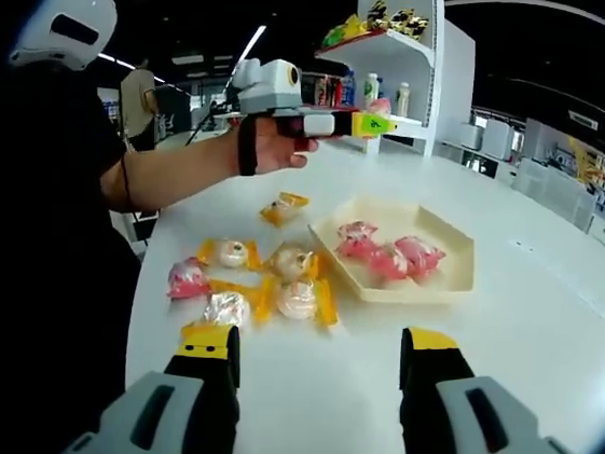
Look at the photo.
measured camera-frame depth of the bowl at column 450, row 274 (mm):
224
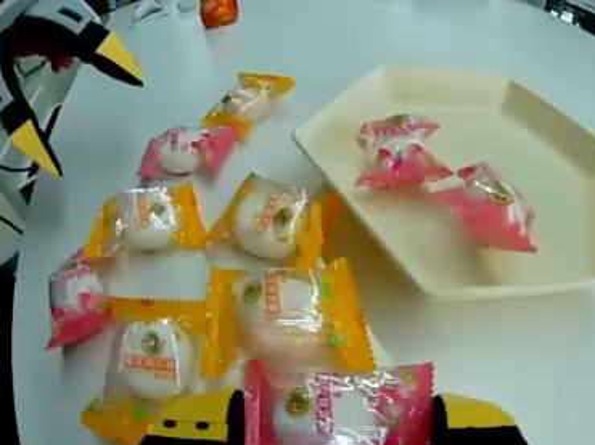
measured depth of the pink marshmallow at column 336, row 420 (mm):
92
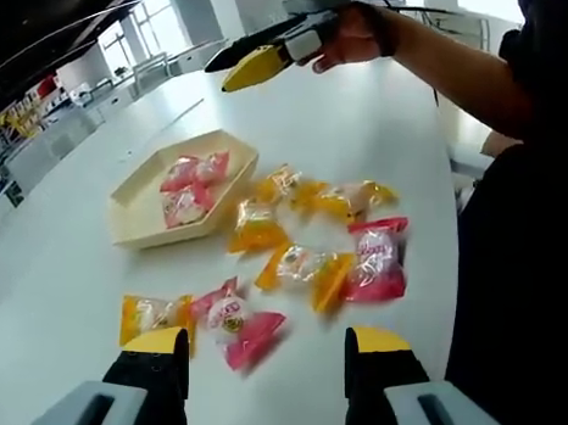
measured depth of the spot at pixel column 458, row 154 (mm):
380
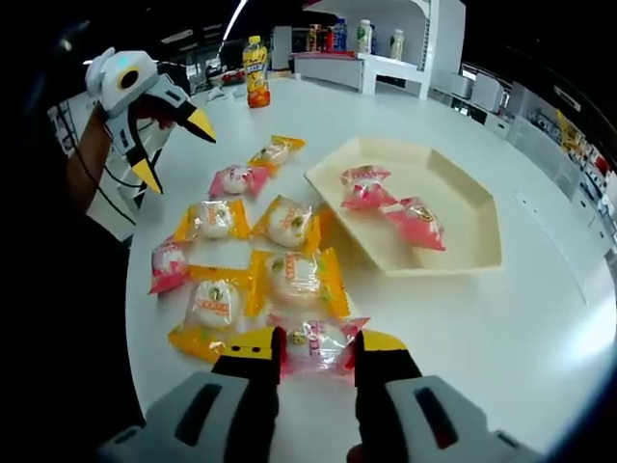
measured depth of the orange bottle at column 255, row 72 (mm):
385
